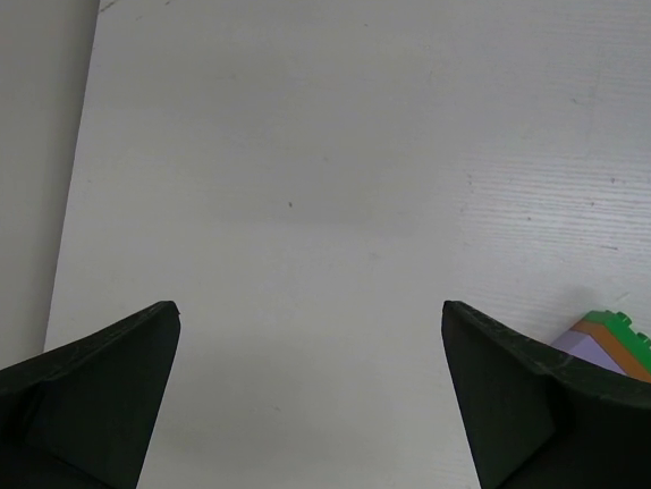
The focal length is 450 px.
Should the gripper move to the right or to the left in order to line up with the green lego located at (636,343)?
Answer:
right
Can you tell me whether moving the gripper 7 centimeters forward would leave its fingertips short of the green lego located at (636,343)?
Answer:
no
Name the horizontal direction in the image that the purple lego located at (578,345) should be moved to align with the gripper.
Answer:
left
